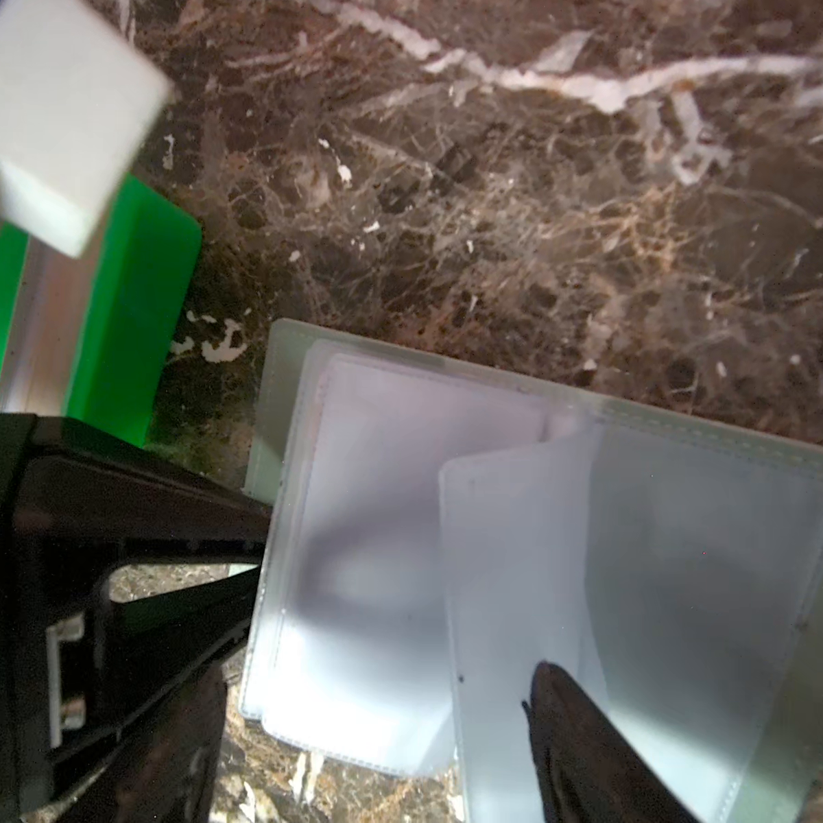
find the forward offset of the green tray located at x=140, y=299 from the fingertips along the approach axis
98 millimetres
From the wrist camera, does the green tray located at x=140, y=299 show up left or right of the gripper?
Left
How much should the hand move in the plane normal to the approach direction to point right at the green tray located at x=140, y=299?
77 millimetres left, 53 millimetres up
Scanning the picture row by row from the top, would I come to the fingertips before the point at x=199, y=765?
Yes
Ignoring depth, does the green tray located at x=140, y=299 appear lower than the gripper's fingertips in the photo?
No
